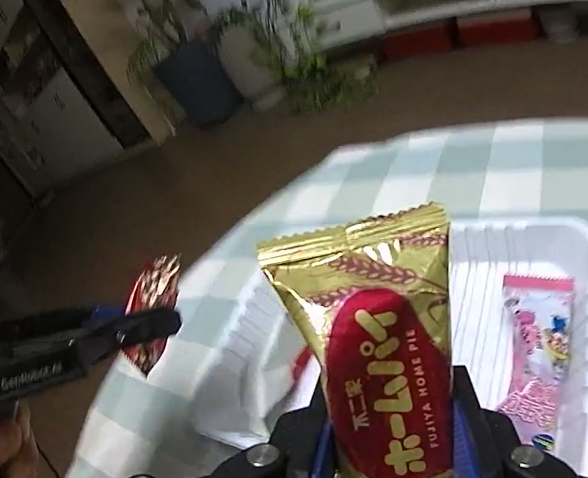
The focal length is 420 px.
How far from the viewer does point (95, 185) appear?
3.199 m

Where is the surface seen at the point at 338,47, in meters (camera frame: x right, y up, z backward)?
(0.173, 0.928, -1.874)

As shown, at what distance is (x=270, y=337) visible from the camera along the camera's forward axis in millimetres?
350

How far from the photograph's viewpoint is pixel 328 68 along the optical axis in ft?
6.084

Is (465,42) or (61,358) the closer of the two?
(61,358)

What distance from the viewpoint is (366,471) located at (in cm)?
8.9

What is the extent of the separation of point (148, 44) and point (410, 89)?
1.713 meters

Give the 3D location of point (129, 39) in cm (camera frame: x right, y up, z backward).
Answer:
(-121.1, 136.3, -252.4)

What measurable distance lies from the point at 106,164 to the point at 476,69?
3.117m

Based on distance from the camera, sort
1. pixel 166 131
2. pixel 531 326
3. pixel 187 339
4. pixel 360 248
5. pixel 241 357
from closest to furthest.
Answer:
pixel 360 248, pixel 531 326, pixel 241 357, pixel 187 339, pixel 166 131

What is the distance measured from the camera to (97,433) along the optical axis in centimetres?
37.9

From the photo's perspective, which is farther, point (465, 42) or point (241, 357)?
point (465, 42)

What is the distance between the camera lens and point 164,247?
5.644 ft

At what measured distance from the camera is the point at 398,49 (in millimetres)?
1772

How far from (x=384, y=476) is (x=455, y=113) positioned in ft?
4.580

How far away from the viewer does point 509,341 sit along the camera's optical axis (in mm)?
236

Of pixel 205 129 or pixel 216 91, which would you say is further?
pixel 205 129

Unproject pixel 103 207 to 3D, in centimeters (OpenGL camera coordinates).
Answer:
(-130.2, 22.3, -262.2)

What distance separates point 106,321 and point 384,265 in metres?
0.175

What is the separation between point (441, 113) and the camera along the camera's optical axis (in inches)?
52.76

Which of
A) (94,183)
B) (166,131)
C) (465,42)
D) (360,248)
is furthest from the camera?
(94,183)

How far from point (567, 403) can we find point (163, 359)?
0.362m

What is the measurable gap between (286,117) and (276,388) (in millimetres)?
1817
